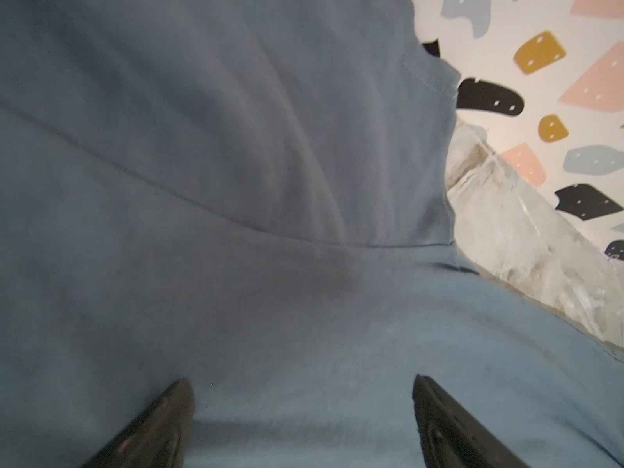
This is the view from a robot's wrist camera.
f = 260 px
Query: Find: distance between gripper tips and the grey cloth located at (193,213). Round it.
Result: 3 inches
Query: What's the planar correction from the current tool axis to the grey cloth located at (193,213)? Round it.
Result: left 2 inches, up 2 inches
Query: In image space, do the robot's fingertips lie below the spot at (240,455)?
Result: no
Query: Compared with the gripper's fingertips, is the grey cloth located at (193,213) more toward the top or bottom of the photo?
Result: top
